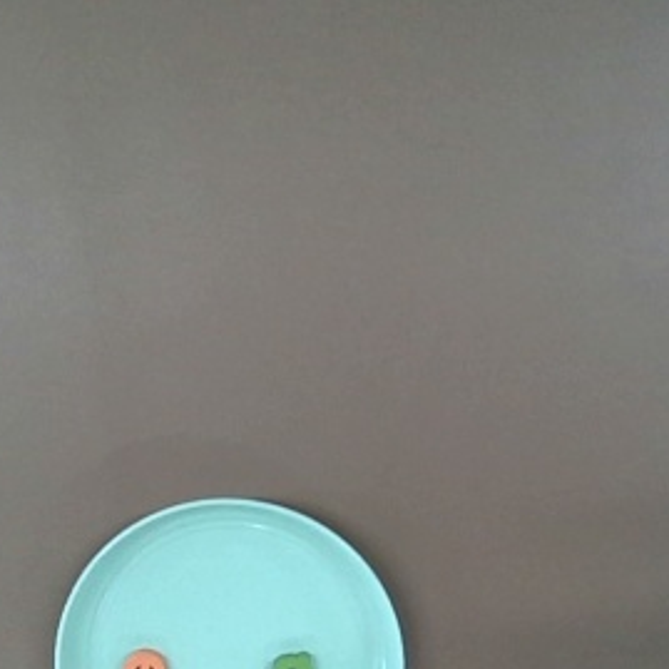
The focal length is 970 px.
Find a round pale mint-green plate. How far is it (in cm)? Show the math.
Position in the image: (222, 585)
Opposite edges: (55, 666), (404, 666)
Size in the image = 404 − 55 = 349 px
Physical size ≈ 19.9 cm
Distance from the camera = focal length × physical size / size in the image = 970 × 19.9 / 349 = 55.3 cm
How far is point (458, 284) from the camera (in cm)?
53.4
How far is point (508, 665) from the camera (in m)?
0.564
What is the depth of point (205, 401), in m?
0.548
